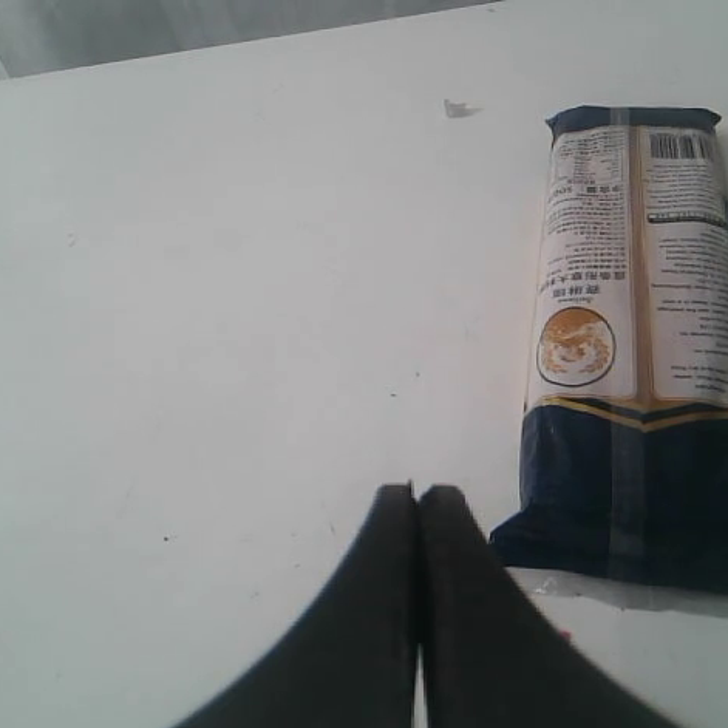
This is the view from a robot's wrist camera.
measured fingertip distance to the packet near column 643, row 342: 186 millimetres.
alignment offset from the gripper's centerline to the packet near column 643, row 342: Right by 85 millimetres and down by 29 millimetres.
